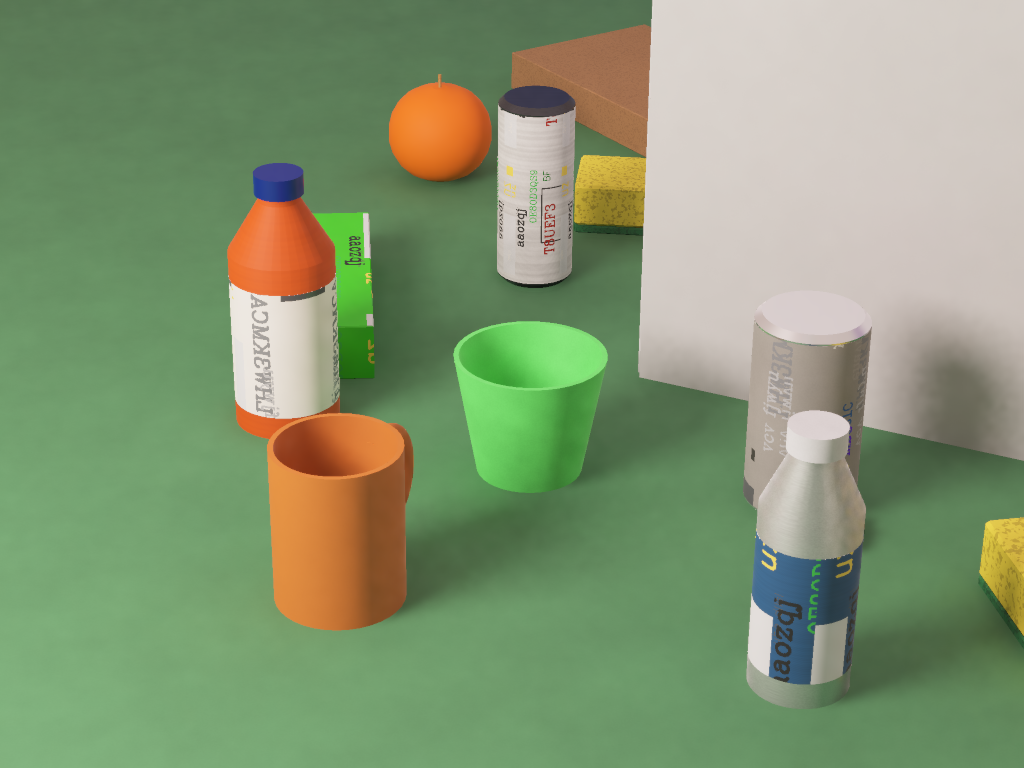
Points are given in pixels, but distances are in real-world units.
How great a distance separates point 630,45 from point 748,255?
60.1 cm

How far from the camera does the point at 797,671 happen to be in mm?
1118

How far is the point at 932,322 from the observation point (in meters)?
1.345

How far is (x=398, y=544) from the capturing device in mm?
1188

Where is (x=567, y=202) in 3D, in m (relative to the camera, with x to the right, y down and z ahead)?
(0.039, -0.126, 1.551)

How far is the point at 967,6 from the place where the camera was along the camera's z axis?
1.254m

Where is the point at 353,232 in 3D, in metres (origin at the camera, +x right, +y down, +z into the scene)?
(-0.111, -0.106, 1.561)

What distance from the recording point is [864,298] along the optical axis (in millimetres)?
1358

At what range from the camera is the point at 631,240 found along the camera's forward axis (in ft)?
5.407

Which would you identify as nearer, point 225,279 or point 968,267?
point 968,267

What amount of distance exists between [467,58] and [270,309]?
725mm

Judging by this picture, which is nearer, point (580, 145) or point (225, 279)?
point (225, 279)

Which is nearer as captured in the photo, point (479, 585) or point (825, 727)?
point (825, 727)

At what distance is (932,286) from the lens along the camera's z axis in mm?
1336

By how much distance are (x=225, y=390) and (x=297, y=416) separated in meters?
0.084

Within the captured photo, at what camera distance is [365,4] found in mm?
2142

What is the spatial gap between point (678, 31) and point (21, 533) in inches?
19.11
